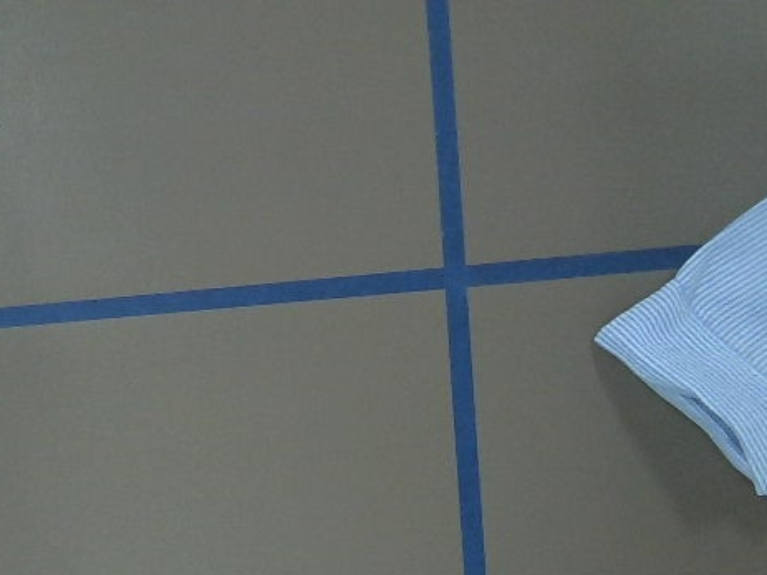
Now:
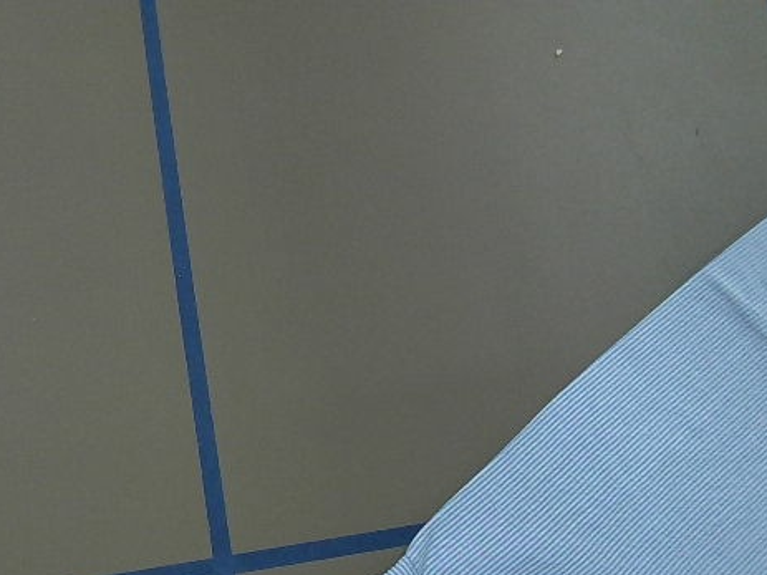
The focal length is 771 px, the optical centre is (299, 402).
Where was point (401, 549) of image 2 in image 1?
[669, 272]
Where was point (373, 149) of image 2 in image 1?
out of view
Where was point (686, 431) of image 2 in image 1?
out of view
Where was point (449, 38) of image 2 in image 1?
out of view
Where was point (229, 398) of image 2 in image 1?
[476, 81]
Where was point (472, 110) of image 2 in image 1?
out of view
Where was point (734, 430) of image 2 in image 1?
out of view
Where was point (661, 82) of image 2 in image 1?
out of view
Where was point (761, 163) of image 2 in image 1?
out of view
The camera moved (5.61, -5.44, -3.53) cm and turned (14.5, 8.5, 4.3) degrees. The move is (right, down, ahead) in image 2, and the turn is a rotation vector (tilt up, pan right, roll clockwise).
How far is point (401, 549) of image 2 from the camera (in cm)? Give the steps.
Match in image 1: (669, 272)
Lens distortion: small
Without the rotation = (669, 272) rotated by (-14.5, -8.5, -4.3) degrees = (530, 449)
Disparity in x = 530 - 401 = 129 px
Pixels from centre = 530 - 299 = 231 px
Depth = (focal length * move right - pixels from centre * move ahead) / disparity = (771 * 5.61 - 231 * (-3.53)) / 129 = (4325.31 - (-815.43)) / 129 = 5140.74 / 129 = 39.9 cm
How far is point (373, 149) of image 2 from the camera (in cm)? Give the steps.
Match in image 1: out of view, so can't triangulate
Depth ~ 46.1 cm
